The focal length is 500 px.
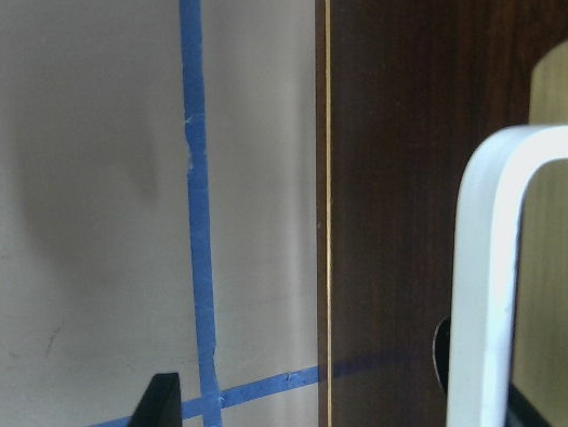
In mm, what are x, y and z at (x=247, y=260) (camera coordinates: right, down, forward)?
(-19, 25, 263)

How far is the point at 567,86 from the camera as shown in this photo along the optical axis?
126 millimetres

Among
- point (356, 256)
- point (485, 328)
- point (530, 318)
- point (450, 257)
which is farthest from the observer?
point (356, 256)

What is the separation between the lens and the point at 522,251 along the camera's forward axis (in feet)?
0.46

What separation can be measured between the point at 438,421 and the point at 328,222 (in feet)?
0.35

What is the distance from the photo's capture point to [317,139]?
0.26 m

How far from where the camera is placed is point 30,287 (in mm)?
223

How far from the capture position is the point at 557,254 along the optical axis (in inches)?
5.15

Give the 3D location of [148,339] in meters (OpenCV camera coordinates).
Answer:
(-0.067, 0.062, 0.249)

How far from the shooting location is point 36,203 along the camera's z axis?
0.22 m

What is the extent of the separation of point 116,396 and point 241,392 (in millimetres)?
66

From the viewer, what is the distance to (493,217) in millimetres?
111

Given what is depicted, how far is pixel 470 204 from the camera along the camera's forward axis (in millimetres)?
116

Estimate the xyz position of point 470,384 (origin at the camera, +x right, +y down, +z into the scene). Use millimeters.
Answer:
(45, 41, 123)

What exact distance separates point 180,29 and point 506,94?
147 mm

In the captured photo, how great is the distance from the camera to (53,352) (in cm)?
23.2

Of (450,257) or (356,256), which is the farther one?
(356,256)

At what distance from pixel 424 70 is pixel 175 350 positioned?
6.96 inches

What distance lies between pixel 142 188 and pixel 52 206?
0.04 meters

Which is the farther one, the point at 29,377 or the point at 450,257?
the point at 29,377

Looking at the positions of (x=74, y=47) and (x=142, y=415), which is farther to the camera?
(x=74, y=47)

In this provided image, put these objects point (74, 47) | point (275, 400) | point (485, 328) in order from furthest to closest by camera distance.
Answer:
point (275, 400) → point (74, 47) → point (485, 328)

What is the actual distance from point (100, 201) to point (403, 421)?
6.55 inches
